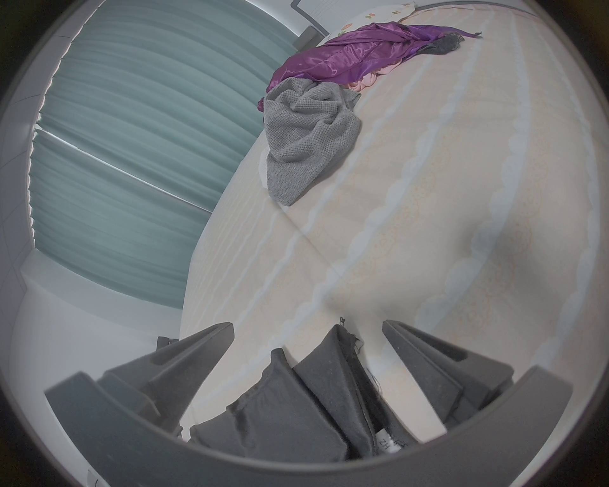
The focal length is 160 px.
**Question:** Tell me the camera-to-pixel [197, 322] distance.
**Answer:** 44.2 centimeters

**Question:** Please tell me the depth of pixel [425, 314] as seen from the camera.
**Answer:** 8.3 centimeters

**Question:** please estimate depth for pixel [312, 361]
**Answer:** 12.0 centimeters

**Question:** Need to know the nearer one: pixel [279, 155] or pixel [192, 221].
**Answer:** pixel [279, 155]

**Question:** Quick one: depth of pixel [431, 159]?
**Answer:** 10.9 centimeters

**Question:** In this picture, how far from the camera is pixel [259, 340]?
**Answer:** 18.7 centimeters

